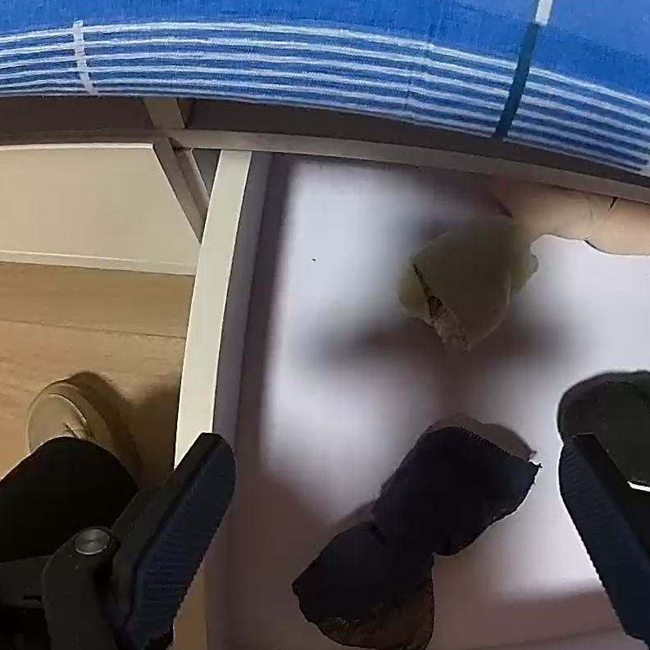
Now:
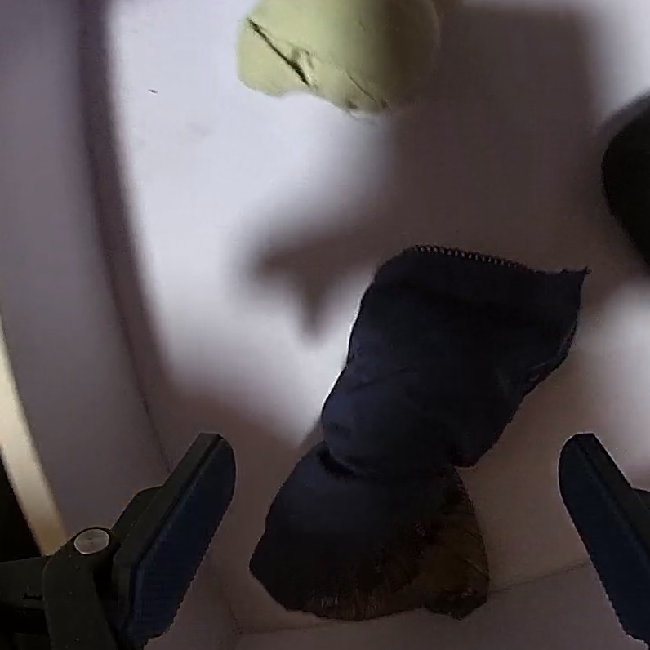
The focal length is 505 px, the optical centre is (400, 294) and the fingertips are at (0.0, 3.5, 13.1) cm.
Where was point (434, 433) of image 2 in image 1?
[437, 530]
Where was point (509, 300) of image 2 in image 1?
[496, 471]
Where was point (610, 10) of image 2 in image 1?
[602, 315]
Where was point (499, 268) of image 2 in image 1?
[496, 451]
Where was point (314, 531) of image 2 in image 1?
[345, 571]
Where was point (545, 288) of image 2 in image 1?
[517, 469]
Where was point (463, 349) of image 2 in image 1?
[464, 492]
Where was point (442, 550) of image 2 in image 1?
[404, 614]
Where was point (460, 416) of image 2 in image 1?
[455, 525]
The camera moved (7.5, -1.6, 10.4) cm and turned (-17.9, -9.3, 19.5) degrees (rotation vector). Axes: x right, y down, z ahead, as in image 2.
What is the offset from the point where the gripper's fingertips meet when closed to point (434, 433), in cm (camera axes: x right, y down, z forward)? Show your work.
In image 1: (437, 530)
Lens distortion: too large to triangulate
Estimated depth ≈ 15.0 cm
Right of the camera = (x - centre x) * depth / focal length = (434 - 400) * 15.0 / 505 = 1.0 cm
Down from the camera = (y - centre y) * depth / focal length = (433 - 294) * 15.0 / 505 = 4.1 cm
From the fingertips = (right, down, depth) - fingertips = (1.0, 4.1, 15.0) - (0.0, 3.5, 13.1) = (1.0, 0.6, 1.9) cm
Would the fingertips close on that exact spot? no
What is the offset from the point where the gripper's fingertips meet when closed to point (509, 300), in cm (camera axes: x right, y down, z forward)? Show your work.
In image 1: (496, 471)
Lens distortion: too large to triangulate
Estimated depth ≈ 15.6 cm
Right of the camera = (x - centre x) * depth / focal length = (509 - 400) * 15.6 / 505 = 3.4 cm
Down from the camera = (y - centre y) * depth / focal length = (300 - 294) * 15.6 / 505 = 0.2 cm
From the fingertips = (right, down, depth) - fingertips = (3.4, 0.2, 15.6) - (0.0, 3.5, 13.1) = (3.4, -3.3, 2.5) cm
Would the fingertips close on that exact spot? no
